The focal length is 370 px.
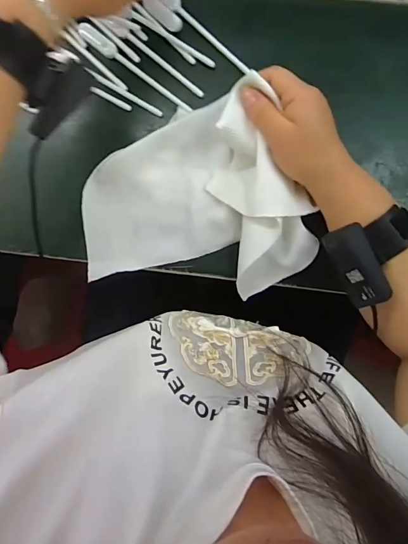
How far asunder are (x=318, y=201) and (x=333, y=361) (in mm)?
146

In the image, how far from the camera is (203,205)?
370 mm

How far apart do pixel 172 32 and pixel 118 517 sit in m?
0.42

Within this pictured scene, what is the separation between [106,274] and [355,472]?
28.7 cm

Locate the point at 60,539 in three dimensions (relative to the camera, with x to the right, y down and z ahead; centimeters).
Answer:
(-6.6, 12.3, 17.0)

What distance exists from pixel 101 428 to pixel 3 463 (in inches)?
2.23

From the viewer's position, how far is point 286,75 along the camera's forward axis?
31.2cm

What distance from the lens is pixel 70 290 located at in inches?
25.26

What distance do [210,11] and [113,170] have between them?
221mm

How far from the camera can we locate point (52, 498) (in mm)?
180

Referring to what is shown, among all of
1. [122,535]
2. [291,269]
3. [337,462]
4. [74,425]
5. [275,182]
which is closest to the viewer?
[122,535]

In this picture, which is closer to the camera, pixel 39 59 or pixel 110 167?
pixel 39 59

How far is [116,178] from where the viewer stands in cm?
38.3

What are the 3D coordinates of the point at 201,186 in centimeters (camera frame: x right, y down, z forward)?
(-0.3, -8.5, 36.9)

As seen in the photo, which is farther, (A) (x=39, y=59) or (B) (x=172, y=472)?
(A) (x=39, y=59)

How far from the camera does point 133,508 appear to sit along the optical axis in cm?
19.2

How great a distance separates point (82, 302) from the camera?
2.143 feet

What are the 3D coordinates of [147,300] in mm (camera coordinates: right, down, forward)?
(-108, 54, 702)

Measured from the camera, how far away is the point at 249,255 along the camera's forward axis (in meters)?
0.36

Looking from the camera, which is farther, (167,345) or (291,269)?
(291,269)

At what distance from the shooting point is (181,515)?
19.8 centimetres

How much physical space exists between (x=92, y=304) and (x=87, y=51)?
40.7 cm

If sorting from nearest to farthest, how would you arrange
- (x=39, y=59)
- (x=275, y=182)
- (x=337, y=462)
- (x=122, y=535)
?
1. (x=122, y=535)
2. (x=337, y=462)
3. (x=39, y=59)
4. (x=275, y=182)
